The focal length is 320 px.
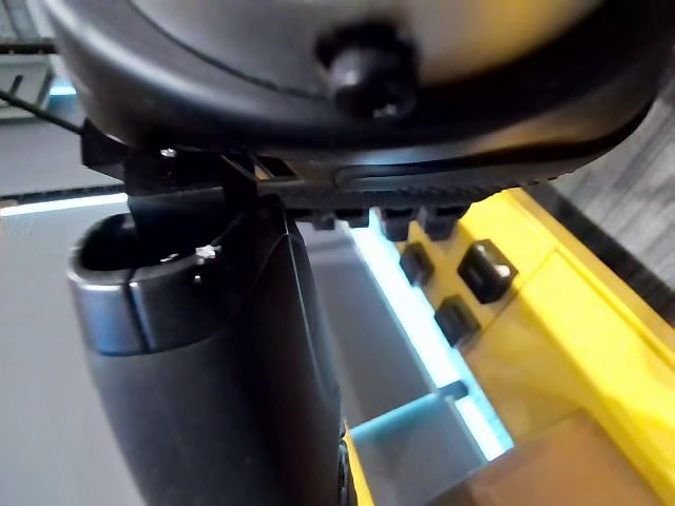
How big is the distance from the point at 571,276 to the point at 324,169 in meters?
0.59

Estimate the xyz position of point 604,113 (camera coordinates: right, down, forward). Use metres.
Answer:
(0.051, -0.028, 0.061)

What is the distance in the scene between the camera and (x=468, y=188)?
0.07 meters

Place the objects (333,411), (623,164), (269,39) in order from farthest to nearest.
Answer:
(623,164) → (333,411) → (269,39)

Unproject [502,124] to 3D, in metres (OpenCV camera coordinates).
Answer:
(0.029, -0.025, 0.058)

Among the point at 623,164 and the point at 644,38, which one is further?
the point at 623,164

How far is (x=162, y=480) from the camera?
0.05 metres

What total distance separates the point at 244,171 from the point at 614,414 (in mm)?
684

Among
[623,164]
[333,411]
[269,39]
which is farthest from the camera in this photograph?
[623,164]

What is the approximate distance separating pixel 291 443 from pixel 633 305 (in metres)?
0.58

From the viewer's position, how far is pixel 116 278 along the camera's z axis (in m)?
0.04

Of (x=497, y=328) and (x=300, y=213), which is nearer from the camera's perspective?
(x=300, y=213)

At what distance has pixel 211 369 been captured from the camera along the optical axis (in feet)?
0.17

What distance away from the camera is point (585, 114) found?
0.06m

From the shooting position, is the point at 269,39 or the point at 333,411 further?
the point at 333,411

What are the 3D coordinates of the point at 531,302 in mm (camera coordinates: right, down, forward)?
(357, 82, 606)

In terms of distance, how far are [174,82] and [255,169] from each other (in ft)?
0.07

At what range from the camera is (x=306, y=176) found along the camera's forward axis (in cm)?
7.2

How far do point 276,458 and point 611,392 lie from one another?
64.3 cm

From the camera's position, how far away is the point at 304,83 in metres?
0.06

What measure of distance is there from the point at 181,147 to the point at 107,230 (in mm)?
22

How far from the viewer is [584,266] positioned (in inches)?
19.65

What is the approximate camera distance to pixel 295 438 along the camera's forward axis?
67 mm
